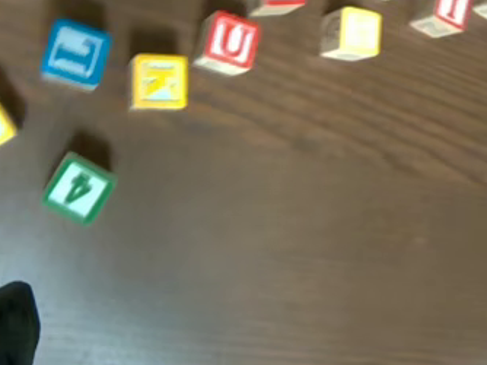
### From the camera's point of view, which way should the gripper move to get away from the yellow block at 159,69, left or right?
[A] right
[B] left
A

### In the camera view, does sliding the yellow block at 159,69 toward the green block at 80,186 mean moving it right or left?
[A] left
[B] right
A

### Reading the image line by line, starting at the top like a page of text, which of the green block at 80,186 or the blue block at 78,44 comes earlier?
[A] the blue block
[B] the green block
A

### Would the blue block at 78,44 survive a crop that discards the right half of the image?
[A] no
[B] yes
B

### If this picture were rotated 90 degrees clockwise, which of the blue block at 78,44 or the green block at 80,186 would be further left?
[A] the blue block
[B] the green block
B

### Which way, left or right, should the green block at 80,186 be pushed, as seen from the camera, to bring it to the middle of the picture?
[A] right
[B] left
A

